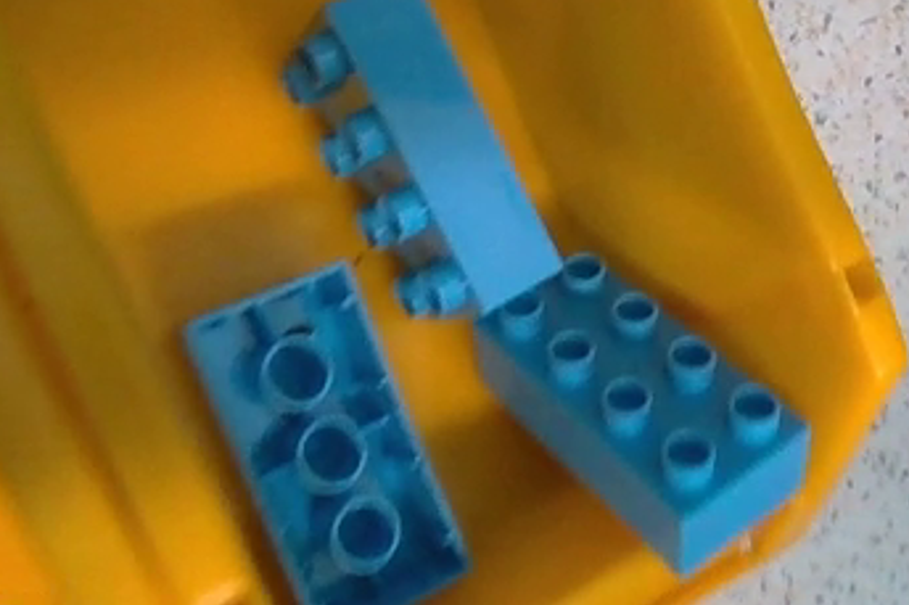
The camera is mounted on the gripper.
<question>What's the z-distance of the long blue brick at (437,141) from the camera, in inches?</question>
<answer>It's roughly 7.4 in from the lens.</answer>
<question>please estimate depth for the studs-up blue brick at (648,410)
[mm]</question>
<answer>Depth: 184 mm.</answer>
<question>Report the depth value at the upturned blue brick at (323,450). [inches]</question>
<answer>It's roughly 7.4 in from the lens.</answer>
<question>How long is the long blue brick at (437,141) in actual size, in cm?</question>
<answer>Probably 6.2 cm.</answer>
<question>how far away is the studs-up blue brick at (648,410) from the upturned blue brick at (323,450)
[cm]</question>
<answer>Looks like 6.0 cm.</answer>
